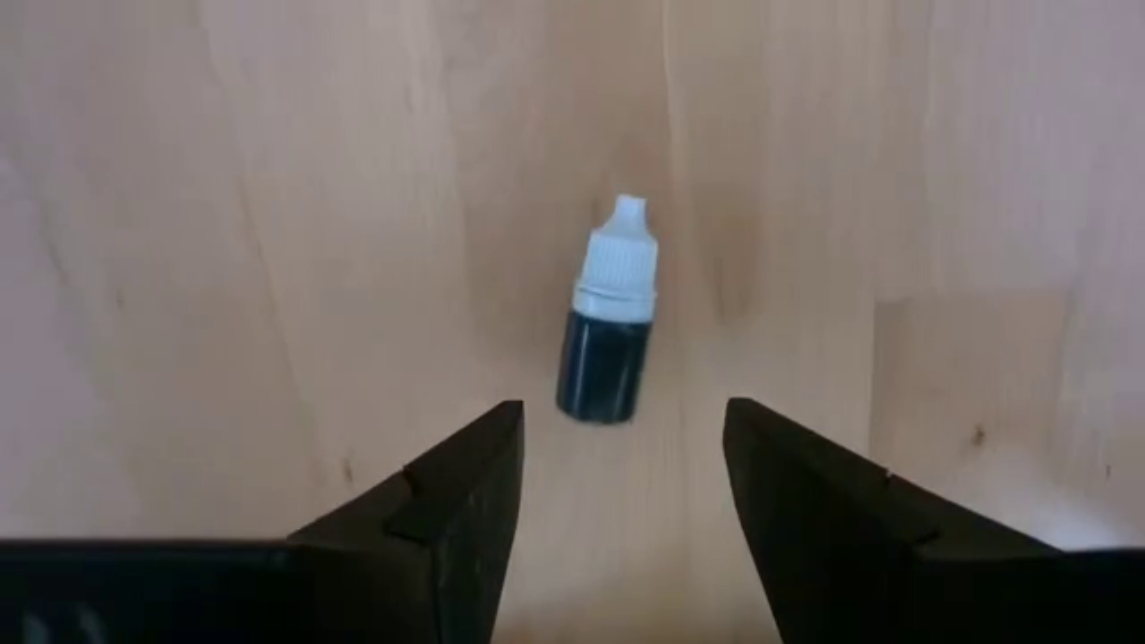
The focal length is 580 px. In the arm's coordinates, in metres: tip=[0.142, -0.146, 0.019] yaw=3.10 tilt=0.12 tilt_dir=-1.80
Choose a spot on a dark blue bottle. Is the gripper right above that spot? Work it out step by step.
Dark blue bottle: at (609, 330)
Going straight down, the gripper lands at: (623, 401)
Error right in the picture ≈ -0.004 m
Error up in the picture ≈ 0.017 m
Picture right, in the arm's axes = (cos(yaw), sin(yaw)) = (cos(3.10), sin(3.10)) = (-0.999, 0.042)
Picture up, in the arm's axes = (-sin(yaw), cos(yaw)) = (-0.042, -0.999)
Move = error right · picture right + error up · picture up = -0.004 · (-0.999, 0.042) + 0.017 · (-0.042, -0.999) = (0.003, -0.017) m
Goal = tip + move = (0.142, -0.146) + (0.003, -0.017) = (0.145, -0.163) m
Length of the move = √(0.003² + (-0.017)²) = 0.017 m
Lined up (within 0.02 m)? 0.017 < 0.02, so yes
